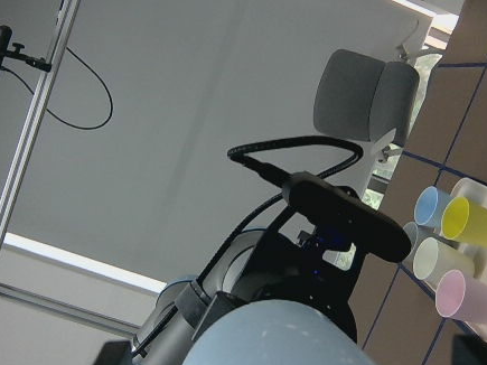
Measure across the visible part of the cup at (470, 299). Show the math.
Real size ≈ 6.5 cm
Endpoints: (466, 320), (475, 278)
Apparent size = √((475 - 466)² + (320 - 278)²) = 43 px
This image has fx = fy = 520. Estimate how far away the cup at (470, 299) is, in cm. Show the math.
Distance from the camera = focal length · real size / apparent size = 520 · 6.5 / 43 = 78.6 cm
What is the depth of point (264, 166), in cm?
33.2
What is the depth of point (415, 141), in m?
1.334
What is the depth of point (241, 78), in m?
2.354
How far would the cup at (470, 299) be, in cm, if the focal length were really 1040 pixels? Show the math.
Distance from the camera = focal length · real size / apparent size = 1040 · 6.5 / 43 = 157.2 cm
